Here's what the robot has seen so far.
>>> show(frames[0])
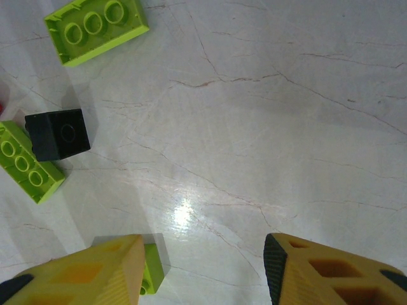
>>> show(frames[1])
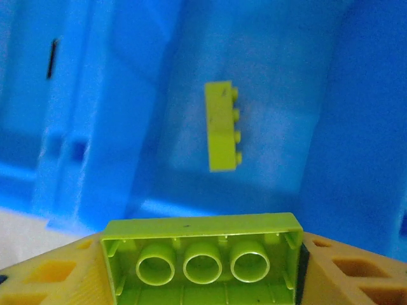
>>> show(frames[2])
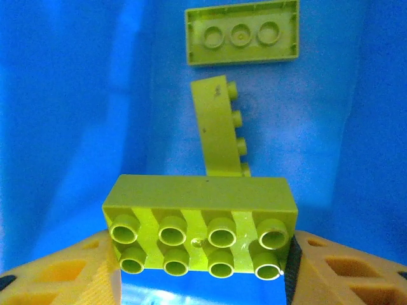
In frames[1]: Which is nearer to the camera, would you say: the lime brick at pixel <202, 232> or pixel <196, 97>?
The lime brick at pixel <202, 232>
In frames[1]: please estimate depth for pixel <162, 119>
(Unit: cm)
~21.3 cm
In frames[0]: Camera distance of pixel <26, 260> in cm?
~24.0 cm
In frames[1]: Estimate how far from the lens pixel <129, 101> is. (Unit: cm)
~14.2 cm
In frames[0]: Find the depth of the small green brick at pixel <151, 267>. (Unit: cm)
~18.6 cm
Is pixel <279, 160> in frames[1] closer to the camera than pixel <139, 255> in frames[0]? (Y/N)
N
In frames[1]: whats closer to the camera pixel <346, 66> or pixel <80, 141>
Pixel <80, 141>
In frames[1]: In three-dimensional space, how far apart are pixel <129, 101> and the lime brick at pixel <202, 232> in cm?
~9.3 cm
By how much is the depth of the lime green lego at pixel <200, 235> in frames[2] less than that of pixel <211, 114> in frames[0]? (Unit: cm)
7.7 cm
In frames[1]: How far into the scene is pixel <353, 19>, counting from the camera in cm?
~18.3 cm
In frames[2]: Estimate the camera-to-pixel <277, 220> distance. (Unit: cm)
~7.7 cm
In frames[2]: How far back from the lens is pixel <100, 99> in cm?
~11.4 cm
